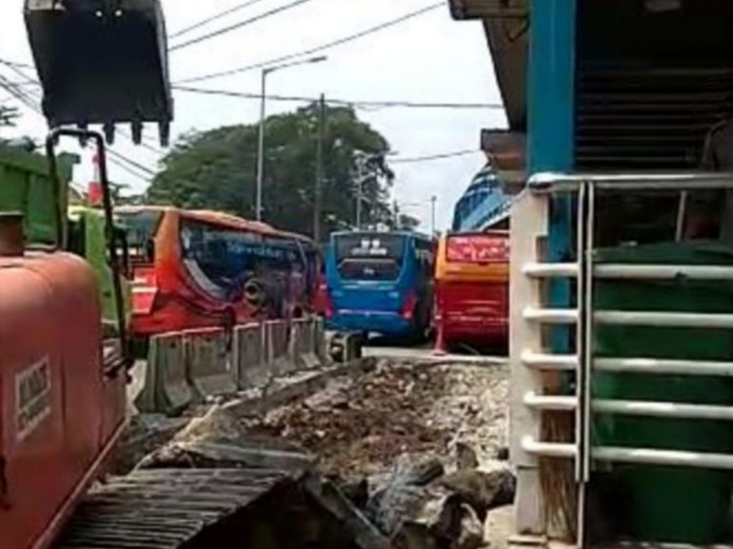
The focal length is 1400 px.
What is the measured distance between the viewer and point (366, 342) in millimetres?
32876

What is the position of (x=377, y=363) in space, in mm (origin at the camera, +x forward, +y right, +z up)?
(22228, 173, -1412)

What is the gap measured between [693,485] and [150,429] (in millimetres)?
9027

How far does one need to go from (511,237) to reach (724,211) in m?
1.28

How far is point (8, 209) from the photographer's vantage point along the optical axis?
1010cm

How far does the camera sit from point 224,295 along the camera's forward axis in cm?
2536

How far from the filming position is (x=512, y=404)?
3.91 meters

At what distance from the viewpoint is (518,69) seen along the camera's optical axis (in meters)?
12.6

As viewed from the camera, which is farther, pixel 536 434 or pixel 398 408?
pixel 398 408

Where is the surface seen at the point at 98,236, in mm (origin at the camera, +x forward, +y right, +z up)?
(12400, -2360, 338)

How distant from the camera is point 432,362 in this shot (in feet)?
72.4

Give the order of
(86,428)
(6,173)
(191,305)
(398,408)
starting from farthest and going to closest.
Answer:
(191,305)
(398,408)
(6,173)
(86,428)

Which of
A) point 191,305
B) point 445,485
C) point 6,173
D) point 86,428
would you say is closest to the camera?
point 86,428

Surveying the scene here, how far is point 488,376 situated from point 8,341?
628 inches

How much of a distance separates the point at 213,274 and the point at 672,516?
70.6 feet

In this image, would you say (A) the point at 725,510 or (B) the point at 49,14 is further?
(B) the point at 49,14

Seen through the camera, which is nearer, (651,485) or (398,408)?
(651,485)

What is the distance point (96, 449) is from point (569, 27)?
275 cm

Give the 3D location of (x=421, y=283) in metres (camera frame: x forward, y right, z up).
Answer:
(33.74, 1.33, -0.22)

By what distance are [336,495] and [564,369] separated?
12.8 ft

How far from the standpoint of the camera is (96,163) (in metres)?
5.87

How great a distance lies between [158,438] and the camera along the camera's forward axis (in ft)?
37.4

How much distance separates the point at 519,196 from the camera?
3.99m
